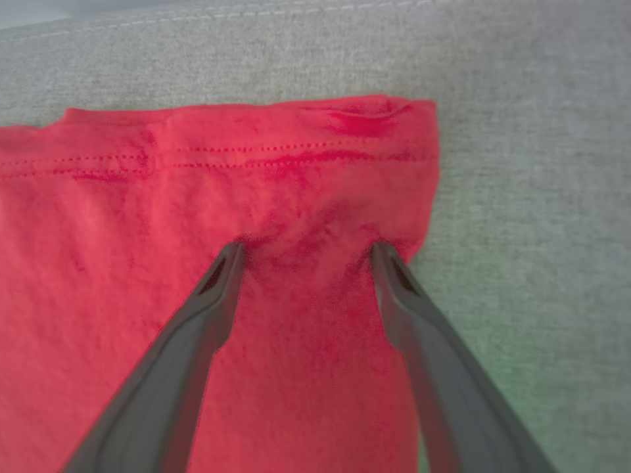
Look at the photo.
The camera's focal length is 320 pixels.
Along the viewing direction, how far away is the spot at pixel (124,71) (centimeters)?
The camera is 14.0 centimeters from the spot at pixel (124,71).
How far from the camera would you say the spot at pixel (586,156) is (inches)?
Depth: 4.1 inches.
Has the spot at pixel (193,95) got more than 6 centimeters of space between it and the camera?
Yes.
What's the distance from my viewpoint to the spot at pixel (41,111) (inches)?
Looks like 5.7 inches.
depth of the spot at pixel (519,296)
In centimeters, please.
Roughly 10.6 centimeters.
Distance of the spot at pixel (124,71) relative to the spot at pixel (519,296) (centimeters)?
Just about 18.5 centimeters.
